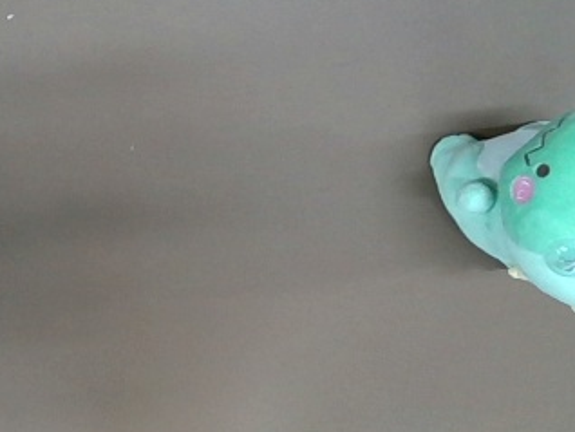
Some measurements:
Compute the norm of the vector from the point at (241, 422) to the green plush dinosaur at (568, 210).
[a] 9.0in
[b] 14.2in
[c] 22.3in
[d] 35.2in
b
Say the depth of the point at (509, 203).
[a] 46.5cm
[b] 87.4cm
a
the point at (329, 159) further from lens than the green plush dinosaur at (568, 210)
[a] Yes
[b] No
a
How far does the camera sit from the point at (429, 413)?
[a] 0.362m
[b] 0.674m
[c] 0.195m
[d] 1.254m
b
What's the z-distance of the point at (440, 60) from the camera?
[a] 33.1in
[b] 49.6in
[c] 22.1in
c
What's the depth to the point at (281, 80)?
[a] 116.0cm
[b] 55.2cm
b
